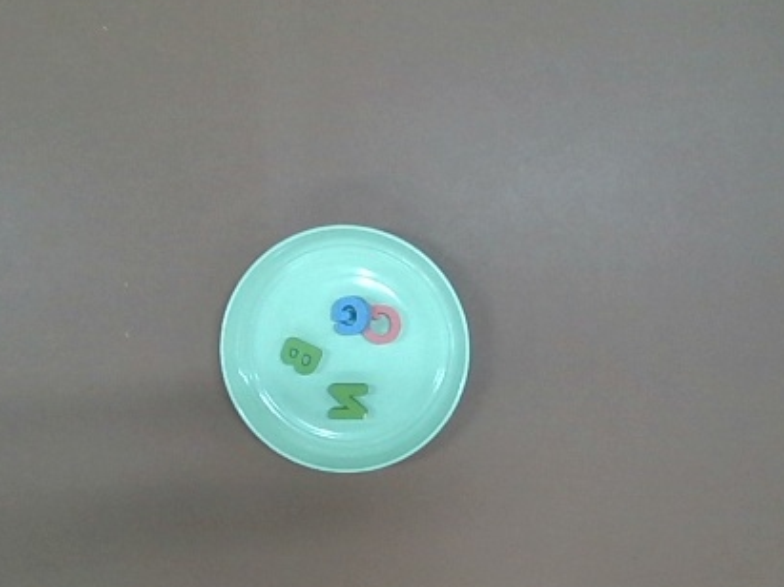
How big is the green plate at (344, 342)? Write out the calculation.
Real span ≈ 19.7 cm
Opposite edges: (257, 261), (432, 436)
Apparent span = √((432 - 257)² + (436 - 261)²) = 247 px
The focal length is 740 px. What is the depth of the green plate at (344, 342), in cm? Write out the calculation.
Distance from the camera = focal length × real span / apparent span = 740 × 19.7 / 247 = 59.0 cm
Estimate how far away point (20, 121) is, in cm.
58.7
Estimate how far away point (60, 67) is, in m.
0.58
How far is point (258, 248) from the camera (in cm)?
60.1
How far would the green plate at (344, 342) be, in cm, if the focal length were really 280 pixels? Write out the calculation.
Distance from the camera = focal length × real span / apparent span = 280 × 19.7 / 247 = 22.3 cm
